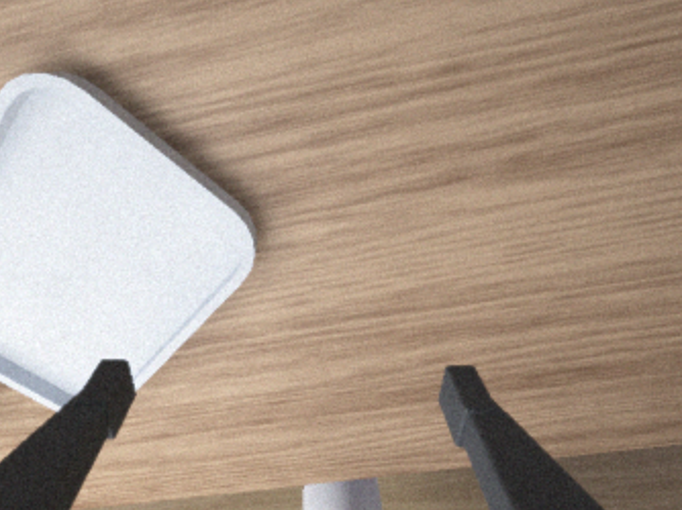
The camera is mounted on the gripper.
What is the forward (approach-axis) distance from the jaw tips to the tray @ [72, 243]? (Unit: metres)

Roughly 0.188 m.

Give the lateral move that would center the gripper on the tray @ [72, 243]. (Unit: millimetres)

160 mm to the left, more or less.

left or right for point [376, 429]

Right.

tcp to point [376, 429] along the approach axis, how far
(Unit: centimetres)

Point [376, 429]: 19.1 cm.

